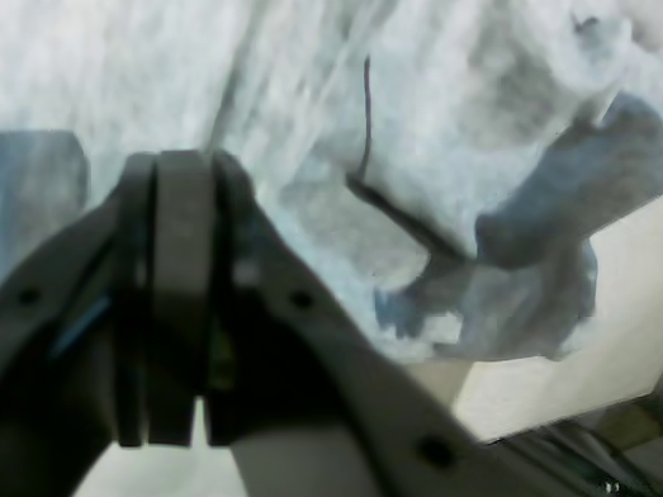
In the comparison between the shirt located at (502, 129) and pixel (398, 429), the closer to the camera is pixel (398, 429).
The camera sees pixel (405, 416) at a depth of 7 centimetres.
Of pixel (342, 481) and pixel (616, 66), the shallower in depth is pixel (342, 481).
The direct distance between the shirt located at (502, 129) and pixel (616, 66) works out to 4 centimetres.
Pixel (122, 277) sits 9 centimetres from the camera.
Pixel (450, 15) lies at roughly 19 centimetres from the camera.
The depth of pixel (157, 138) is 14 centimetres.
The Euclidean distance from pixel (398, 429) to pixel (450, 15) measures 15 centimetres.
